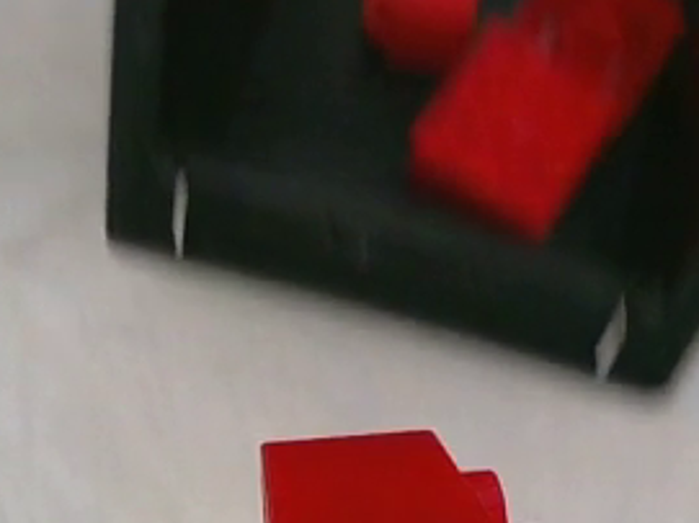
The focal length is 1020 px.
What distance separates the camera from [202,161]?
0.199 meters

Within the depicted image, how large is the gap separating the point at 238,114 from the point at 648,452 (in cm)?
12.5

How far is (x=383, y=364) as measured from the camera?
0.236 m

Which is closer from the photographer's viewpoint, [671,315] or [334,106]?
[671,315]

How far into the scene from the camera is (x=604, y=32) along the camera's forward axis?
0.743ft

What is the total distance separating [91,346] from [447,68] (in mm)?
105

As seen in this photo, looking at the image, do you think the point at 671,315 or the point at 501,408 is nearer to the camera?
the point at 671,315

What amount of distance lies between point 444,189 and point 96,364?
0.090 meters

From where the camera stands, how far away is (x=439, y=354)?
0.237 metres

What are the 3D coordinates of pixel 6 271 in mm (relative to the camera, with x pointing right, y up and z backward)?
(-79, -2, -239)

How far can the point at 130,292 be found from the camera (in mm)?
239

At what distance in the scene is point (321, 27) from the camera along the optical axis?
0.817ft

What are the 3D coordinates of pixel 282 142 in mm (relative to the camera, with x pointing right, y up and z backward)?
(-16, 28, -243)

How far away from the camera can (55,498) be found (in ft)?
0.754

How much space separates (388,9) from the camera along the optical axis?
22.2 cm

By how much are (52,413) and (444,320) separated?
0.308 ft

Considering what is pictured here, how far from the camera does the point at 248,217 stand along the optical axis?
199 millimetres

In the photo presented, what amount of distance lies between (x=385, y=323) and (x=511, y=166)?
5.4cm

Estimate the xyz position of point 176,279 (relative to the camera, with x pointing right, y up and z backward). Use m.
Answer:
(-0.040, -0.004, -0.239)

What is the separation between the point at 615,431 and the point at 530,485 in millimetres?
24
